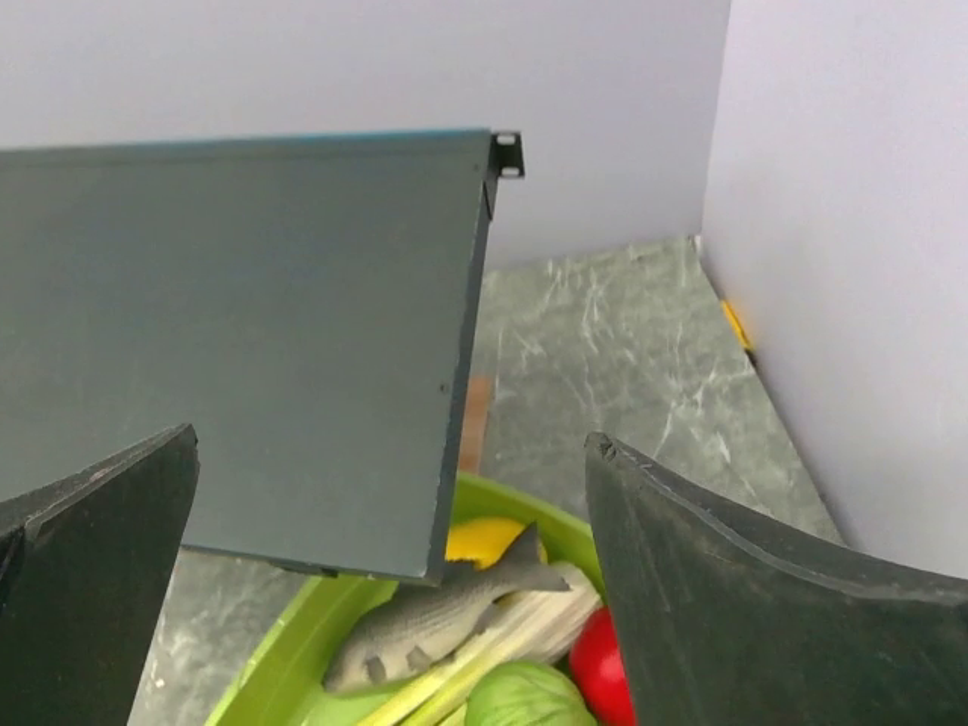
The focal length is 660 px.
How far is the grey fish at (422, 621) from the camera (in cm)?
51.8
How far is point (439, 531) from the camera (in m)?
0.33
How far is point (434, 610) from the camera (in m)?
0.49
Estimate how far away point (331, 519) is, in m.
0.34
